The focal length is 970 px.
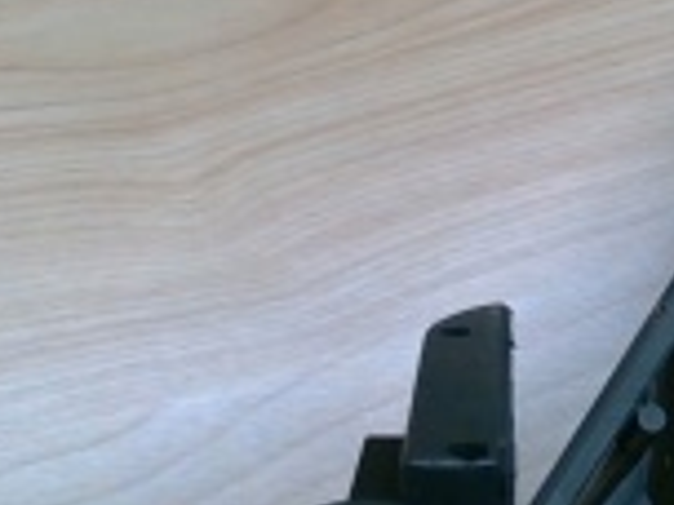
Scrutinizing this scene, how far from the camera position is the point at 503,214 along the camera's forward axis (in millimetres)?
211

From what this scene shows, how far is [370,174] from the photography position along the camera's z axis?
0.708 ft

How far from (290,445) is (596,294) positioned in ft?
0.236

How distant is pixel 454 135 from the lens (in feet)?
0.725

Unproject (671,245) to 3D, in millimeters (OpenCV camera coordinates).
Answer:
(75, -2, 208)

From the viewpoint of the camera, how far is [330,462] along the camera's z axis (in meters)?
0.185

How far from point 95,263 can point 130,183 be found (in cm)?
2.0

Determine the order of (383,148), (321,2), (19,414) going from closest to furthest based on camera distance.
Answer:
(19,414)
(383,148)
(321,2)

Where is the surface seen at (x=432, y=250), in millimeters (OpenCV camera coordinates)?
(21, 0, 207)

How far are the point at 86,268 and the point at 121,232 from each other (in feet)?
0.034

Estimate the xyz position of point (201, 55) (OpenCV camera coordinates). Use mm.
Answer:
(-30, -45, 232)

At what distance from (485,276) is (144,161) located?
77 millimetres

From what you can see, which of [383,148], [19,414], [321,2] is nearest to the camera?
[19,414]

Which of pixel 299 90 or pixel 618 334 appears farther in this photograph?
pixel 299 90

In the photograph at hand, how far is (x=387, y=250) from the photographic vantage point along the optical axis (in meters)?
0.207

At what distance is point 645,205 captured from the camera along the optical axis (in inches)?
8.36

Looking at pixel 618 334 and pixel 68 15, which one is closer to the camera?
pixel 618 334

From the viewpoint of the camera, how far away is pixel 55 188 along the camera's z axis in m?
0.214

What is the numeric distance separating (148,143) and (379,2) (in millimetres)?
66

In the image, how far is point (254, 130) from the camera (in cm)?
22.1

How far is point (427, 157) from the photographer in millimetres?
218

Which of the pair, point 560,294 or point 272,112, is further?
point 272,112
